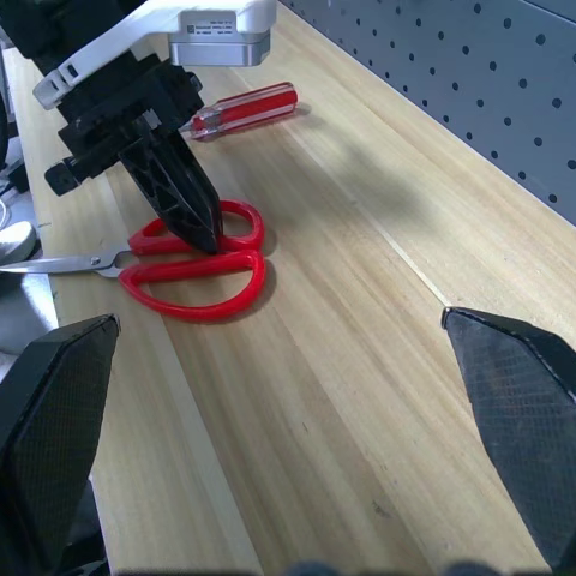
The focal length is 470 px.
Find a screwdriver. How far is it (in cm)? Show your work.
Location: (246, 111)
Opposite edges: (188, 127), (296, 96)
Apparent size = √((296 − 188)² + (127 − 96)²) = 112 px
Actual size ≈ 8.5 cm
Depth = focal length × actual size ÷ apparent size = 470 × 8.5 ÷ 112 = 35.7 cm
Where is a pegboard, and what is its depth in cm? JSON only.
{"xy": [526, 83], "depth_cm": 27.0}
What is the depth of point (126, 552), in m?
0.19
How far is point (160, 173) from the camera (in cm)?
24.6
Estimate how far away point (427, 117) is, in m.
0.35
